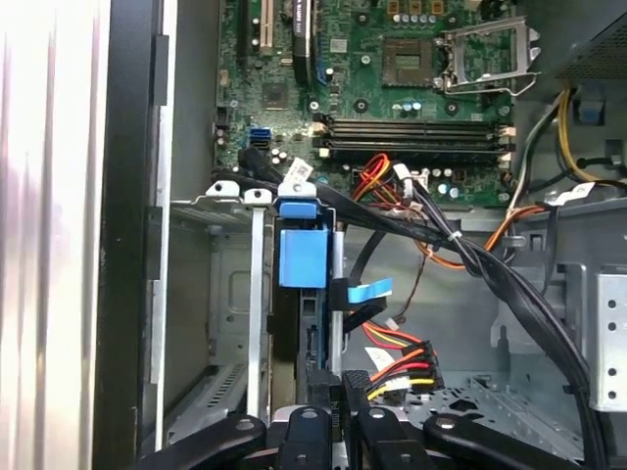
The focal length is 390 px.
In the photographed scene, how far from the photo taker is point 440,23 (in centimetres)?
32.4

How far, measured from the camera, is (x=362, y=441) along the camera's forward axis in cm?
10.6

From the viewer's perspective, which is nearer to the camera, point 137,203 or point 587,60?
point 137,203

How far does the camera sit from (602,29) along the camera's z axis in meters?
0.23

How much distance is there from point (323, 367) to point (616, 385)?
0.13 metres

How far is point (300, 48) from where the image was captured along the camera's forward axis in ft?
0.84

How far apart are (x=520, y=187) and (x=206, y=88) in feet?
0.84

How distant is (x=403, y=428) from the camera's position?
0.11 meters

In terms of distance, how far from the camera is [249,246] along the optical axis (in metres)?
0.33

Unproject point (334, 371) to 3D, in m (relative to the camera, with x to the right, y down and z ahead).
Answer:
(0.011, 0.063, 0.185)

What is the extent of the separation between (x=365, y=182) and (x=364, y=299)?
0.369 ft

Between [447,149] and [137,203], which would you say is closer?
[137,203]

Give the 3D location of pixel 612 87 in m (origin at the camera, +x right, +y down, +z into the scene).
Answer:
(0.241, -0.121, 0.307)

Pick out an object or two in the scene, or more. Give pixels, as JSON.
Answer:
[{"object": "disk wire", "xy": [400, 364]}]

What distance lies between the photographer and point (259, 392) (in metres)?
0.18

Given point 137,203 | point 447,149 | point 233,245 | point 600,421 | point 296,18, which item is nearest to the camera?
point 137,203

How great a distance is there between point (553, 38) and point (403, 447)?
1.013ft

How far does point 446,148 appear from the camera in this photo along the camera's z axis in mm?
310
